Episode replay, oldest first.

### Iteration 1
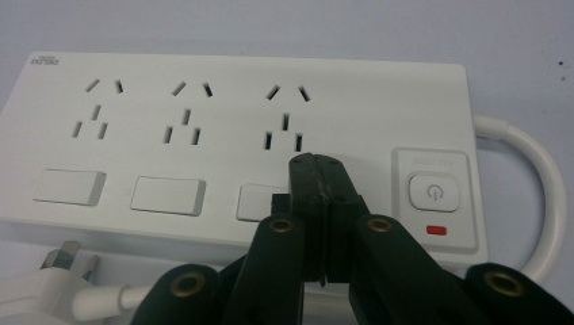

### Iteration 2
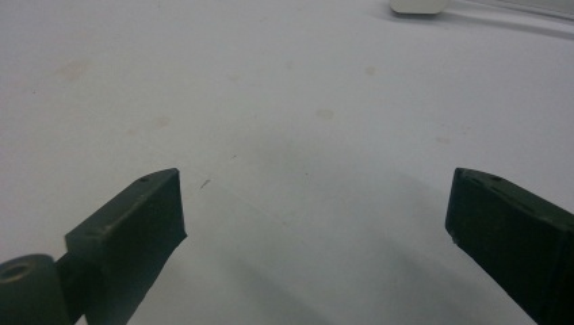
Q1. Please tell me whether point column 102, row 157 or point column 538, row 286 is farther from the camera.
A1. point column 102, row 157

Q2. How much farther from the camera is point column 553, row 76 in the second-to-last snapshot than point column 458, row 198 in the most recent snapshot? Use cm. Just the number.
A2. 6.3

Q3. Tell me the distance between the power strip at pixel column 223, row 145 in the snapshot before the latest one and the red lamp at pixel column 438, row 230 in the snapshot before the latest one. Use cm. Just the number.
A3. 8.8

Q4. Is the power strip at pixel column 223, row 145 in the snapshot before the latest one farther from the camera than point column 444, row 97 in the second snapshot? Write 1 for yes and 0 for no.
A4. 0

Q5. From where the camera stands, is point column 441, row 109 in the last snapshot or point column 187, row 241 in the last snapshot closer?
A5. point column 187, row 241 in the last snapshot

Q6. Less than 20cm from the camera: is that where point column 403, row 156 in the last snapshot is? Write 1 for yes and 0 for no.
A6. 1

